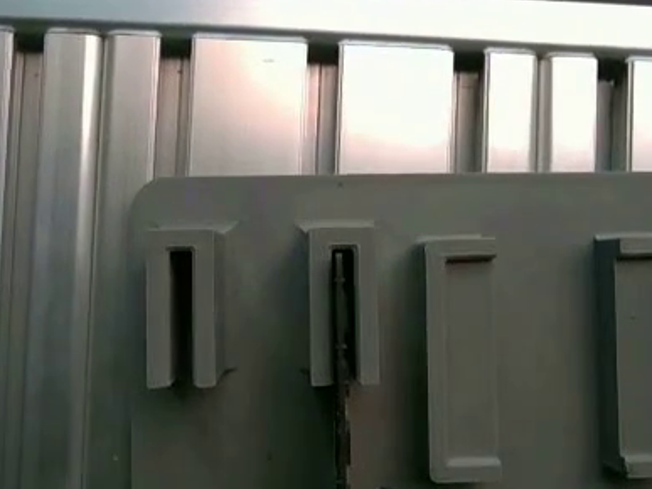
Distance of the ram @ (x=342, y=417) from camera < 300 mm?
yes

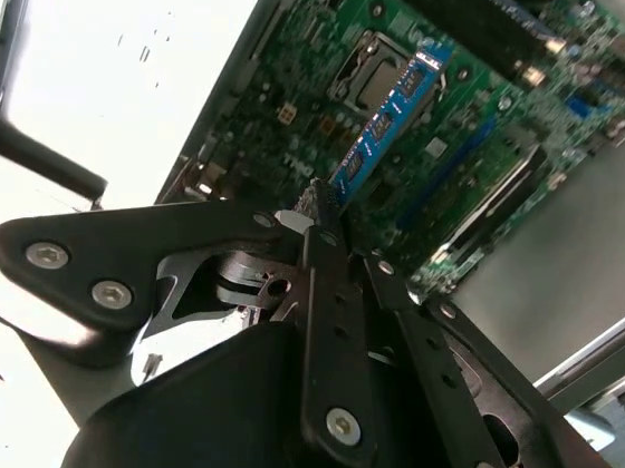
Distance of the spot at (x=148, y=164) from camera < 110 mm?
no

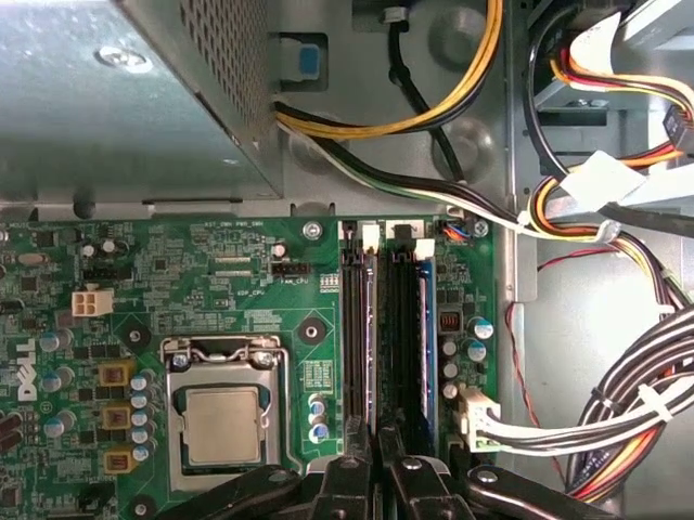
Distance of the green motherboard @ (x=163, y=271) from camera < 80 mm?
no

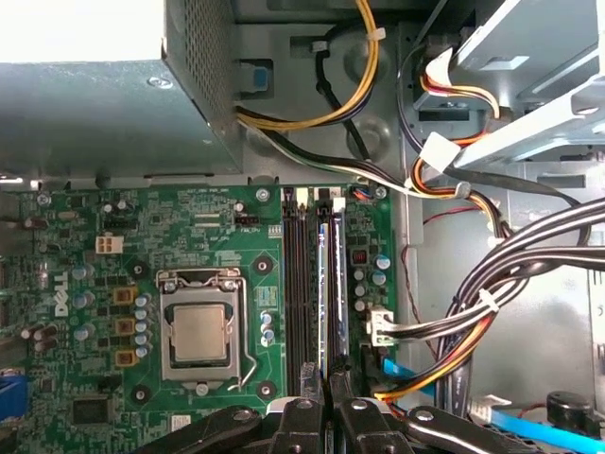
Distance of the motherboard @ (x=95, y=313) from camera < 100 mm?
no

